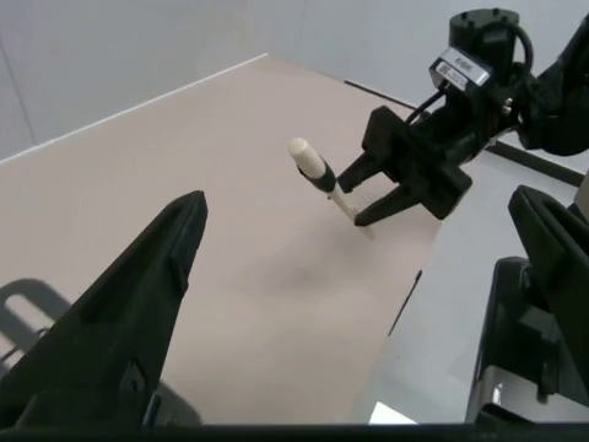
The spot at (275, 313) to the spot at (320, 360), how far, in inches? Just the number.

3.2

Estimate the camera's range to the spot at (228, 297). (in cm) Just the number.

49.8

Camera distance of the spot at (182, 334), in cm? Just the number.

45.2

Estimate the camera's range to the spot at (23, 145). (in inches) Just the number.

25.6

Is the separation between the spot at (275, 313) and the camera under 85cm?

Yes.

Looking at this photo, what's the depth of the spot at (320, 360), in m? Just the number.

0.446

